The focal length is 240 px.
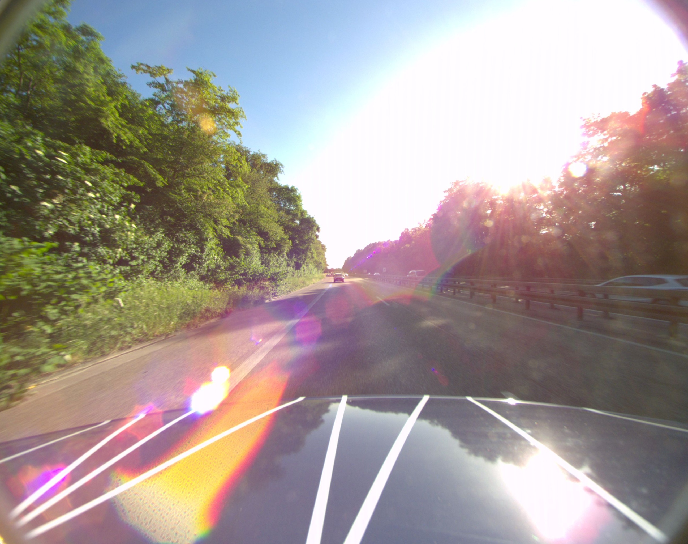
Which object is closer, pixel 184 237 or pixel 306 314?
pixel 306 314

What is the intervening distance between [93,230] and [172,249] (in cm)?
442

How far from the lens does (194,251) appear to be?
13371mm

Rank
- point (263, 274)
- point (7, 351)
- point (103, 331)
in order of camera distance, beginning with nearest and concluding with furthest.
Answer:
point (7, 351) < point (103, 331) < point (263, 274)

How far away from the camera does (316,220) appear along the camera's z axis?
135ft

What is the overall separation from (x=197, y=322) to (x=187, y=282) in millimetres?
5529

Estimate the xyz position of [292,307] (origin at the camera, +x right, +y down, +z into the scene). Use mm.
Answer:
(-2675, 1647, 12227)

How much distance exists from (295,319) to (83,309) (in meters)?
5.40

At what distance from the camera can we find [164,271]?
38.3 feet

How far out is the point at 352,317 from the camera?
8989 millimetres

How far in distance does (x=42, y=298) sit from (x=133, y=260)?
759cm

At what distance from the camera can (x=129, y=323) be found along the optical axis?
5.94m

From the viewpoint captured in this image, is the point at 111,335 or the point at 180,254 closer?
the point at 111,335

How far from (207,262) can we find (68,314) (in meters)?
10.7

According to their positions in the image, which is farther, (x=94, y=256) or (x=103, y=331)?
(x=94, y=256)

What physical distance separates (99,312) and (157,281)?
6.61 metres

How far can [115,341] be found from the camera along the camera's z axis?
5050 millimetres

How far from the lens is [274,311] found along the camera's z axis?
1124 cm

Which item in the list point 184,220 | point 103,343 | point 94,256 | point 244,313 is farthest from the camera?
point 184,220

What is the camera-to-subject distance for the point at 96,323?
5155 mm

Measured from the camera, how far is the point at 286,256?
110 ft

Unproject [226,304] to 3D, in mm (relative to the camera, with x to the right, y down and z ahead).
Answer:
(-4823, 1194, 9790)

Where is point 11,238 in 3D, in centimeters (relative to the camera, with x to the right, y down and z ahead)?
(-843, -91, 610)
